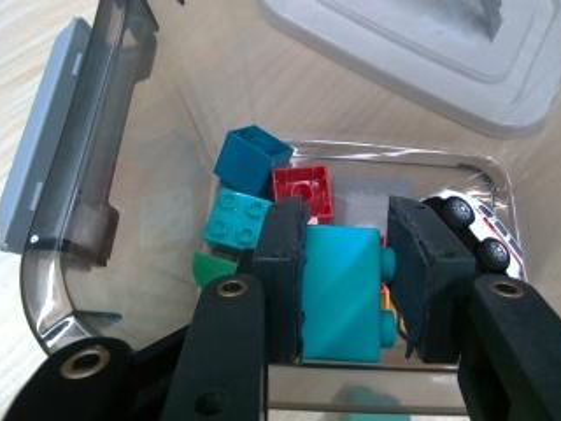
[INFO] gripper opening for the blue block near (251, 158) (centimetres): 3.1
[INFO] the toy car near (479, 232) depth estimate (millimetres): 198
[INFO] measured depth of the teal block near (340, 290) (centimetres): 9.3
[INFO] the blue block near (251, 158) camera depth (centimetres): 21.6
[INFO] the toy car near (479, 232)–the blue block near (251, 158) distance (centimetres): 13.0
